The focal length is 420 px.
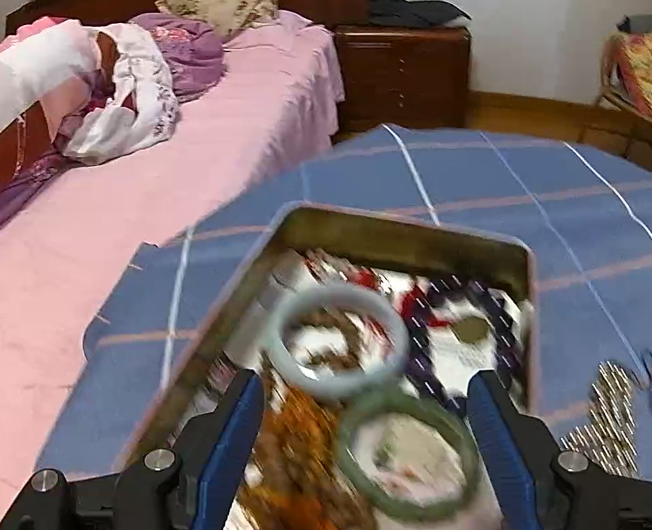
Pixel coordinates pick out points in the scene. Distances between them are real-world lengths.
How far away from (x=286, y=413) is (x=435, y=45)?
5.153 feet

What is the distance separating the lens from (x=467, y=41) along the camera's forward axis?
4.446 ft

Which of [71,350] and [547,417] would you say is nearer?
[547,417]

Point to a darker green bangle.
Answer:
(408,457)

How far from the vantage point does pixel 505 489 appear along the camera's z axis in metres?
0.075

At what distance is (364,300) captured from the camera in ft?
0.751

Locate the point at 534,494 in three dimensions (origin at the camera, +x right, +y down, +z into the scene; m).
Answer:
(0.039, 0.044, 0.063)

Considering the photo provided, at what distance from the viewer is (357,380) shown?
7.26 inches

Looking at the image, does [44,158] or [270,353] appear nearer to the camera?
[270,353]

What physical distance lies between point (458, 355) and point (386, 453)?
0.226 feet

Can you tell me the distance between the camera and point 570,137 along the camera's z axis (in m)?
1.621

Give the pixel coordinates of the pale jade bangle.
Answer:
(337, 340)

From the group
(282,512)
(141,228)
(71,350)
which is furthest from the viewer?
(141,228)

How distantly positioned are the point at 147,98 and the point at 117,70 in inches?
5.78

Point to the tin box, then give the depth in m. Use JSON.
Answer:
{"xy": [413, 226], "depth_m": 0.234}

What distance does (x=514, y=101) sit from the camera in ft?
6.052

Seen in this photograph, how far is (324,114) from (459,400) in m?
1.187

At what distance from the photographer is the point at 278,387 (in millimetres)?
199

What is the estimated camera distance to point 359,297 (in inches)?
9.06

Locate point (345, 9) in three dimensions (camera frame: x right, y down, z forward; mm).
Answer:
(57, -1025, 1455)

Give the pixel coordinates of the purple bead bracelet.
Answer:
(495, 324)
